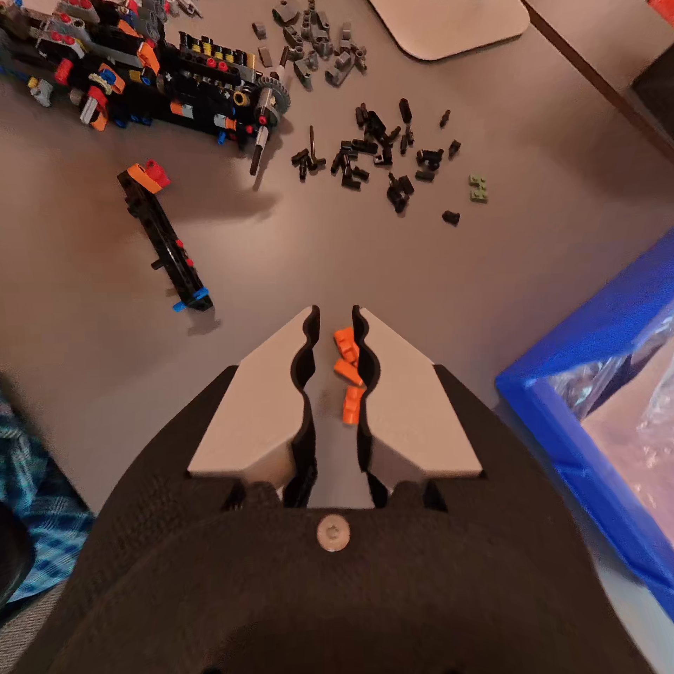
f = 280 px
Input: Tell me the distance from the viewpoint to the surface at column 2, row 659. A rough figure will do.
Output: about 0.36 meters
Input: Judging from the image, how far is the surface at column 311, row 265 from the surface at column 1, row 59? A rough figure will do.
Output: about 0.27 meters
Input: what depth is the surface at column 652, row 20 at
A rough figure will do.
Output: about 0.34 meters
